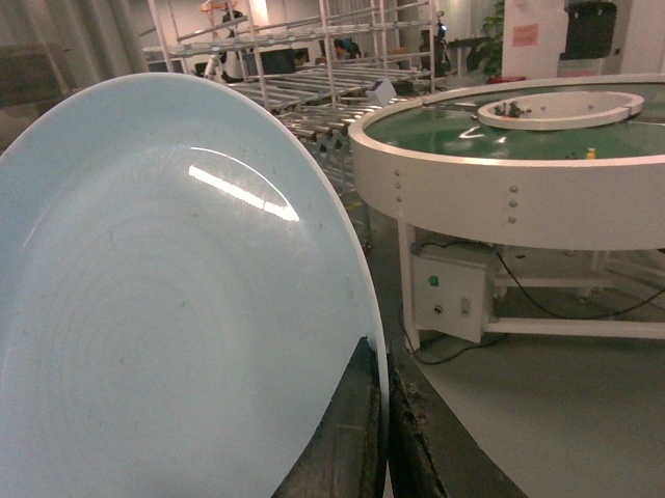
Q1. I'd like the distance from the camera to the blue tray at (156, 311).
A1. Approximately 13.5 centimetres.

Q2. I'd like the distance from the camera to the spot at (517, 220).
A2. About 113.1 centimetres.

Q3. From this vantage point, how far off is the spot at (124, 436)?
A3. Roughly 13.5 centimetres.

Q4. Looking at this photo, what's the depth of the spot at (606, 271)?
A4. That's 180.2 centimetres.

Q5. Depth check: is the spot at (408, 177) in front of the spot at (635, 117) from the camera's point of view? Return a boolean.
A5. true

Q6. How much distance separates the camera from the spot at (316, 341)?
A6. Its depth is about 10.8 centimetres.

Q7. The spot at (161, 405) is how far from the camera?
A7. Depth: 13.0 centimetres.

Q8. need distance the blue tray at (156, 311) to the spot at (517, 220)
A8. It comes to 114.4 centimetres.

